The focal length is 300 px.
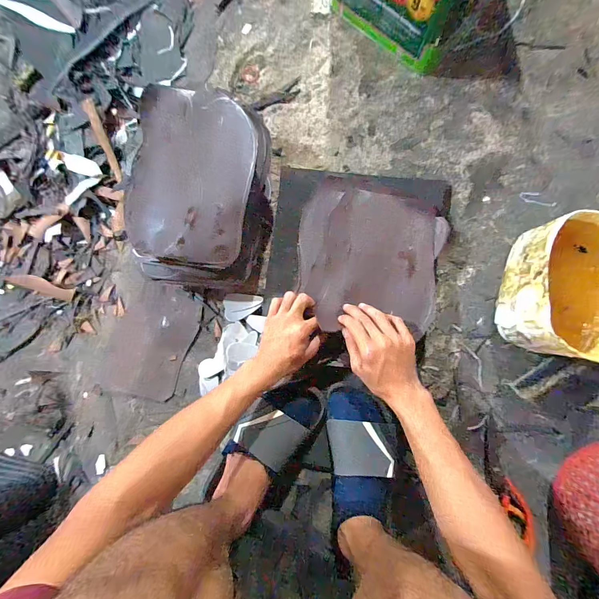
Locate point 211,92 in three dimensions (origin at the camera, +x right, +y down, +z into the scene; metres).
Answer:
(-0.135, -0.316, 0.463)

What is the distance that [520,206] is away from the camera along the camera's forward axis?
1.742ft

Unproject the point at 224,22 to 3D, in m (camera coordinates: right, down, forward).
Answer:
(-0.142, -0.525, 0.576)

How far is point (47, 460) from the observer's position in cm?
60.9

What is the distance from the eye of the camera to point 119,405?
561 millimetres

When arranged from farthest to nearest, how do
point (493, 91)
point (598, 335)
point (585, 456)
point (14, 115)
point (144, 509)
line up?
point (14, 115), point (493, 91), point (585, 456), point (598, 335), point (144, 509)

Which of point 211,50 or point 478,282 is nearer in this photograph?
point 478,282

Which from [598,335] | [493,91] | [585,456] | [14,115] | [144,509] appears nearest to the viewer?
[144,509]

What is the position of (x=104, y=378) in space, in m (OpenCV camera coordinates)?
(-0.383, 0.154, 0.595)

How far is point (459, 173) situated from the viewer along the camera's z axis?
0.54 m

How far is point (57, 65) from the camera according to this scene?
608 mm

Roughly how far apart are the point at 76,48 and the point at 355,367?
0.81 m

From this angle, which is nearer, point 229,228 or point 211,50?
point 229,228

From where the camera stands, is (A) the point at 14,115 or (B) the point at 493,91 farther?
(A) the point at 14,115

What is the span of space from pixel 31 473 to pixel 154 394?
11.18 inches

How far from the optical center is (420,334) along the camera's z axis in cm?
47.5

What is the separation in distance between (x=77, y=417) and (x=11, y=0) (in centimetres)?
86.4

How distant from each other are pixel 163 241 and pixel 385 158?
0.41 metres

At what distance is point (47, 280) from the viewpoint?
632 mm

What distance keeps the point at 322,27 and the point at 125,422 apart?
2.697 ft

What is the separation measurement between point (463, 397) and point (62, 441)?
0.77 metres

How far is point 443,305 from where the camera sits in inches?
20.86

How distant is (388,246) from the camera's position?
1.652ft
